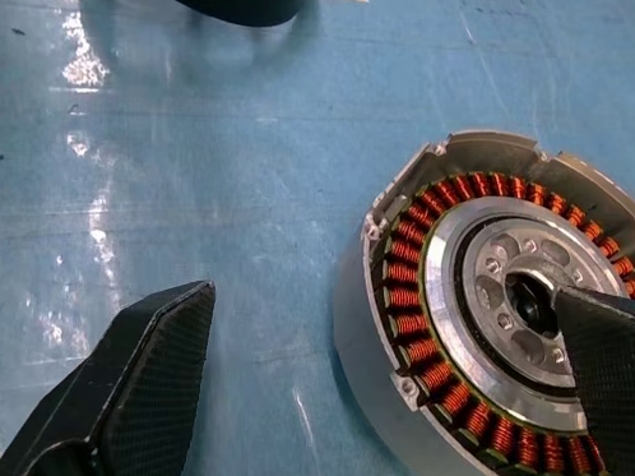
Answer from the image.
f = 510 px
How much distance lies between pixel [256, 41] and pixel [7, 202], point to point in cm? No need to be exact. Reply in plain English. Pixel [256, 41] and pixel [7, 202] sit about 10 centimeters from each other.
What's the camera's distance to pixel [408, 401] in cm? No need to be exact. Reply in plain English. Judging by eye, pixel [408, 401] is 10 centimeters from the camera.
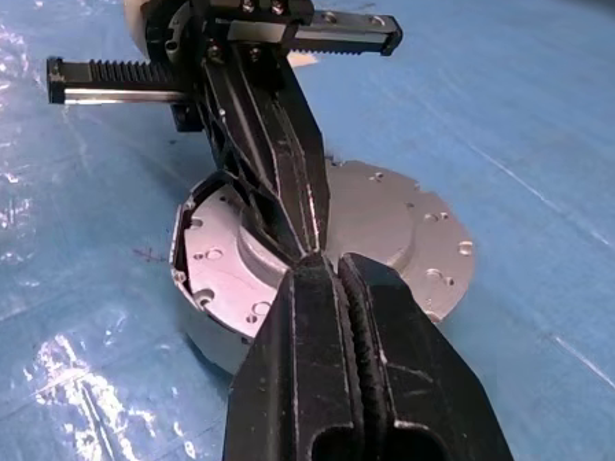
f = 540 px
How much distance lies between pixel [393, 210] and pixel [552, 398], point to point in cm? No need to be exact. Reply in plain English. Pixel [393, 210] and pixel [552, 398] sit about 8 centimeters from each other.
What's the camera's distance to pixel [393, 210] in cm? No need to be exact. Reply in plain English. Judging by eye, pixel [393, 210] is 19 centimeters from the camera.
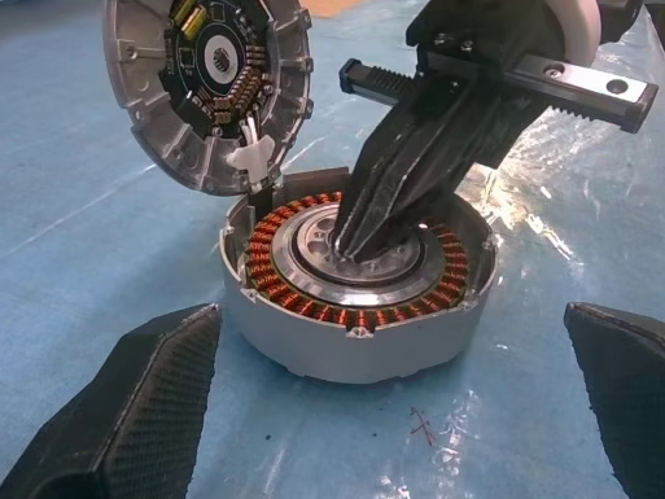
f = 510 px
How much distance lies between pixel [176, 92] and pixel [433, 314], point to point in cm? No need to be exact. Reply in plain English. Pixel [176, 92] and pixel [433, 314] sit about 11 centimeters from each other.
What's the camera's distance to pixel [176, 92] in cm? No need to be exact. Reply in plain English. Judging by eye, pixel [176, 92] is 16 centimeters from the camera.
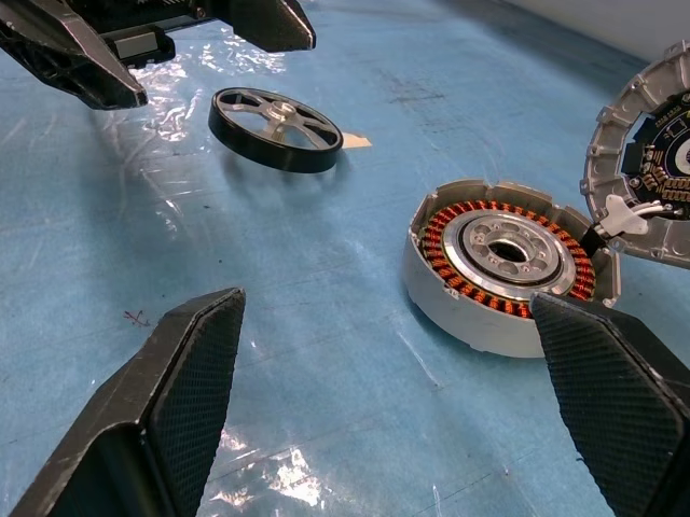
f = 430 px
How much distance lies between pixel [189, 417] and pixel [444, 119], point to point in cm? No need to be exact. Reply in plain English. Pixel [189, 417] and pixel [444, 119] sit about 34 centimeters from each other.
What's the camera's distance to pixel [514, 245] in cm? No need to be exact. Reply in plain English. Judging by eye, pixel [514, 245] is 20 centimeters from the camera.
